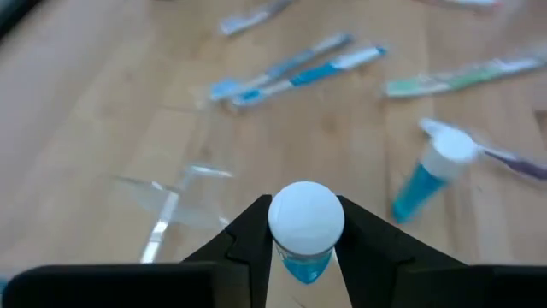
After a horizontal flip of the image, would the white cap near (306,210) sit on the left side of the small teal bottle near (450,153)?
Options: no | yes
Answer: no
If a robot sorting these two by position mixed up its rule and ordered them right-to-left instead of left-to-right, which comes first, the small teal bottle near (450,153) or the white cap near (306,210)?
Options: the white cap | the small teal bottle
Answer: the small teal bottle
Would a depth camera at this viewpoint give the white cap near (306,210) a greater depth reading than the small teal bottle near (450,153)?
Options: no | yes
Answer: no
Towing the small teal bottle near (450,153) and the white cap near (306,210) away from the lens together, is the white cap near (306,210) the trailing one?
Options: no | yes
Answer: yes
